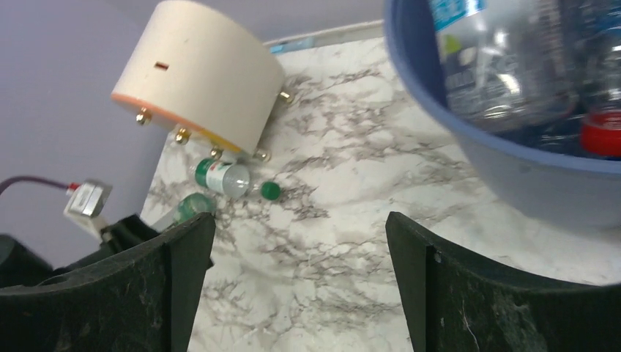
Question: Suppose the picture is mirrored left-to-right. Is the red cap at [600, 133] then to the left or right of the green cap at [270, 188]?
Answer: Left.

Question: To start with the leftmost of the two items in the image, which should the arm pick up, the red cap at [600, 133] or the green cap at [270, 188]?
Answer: The green cap.

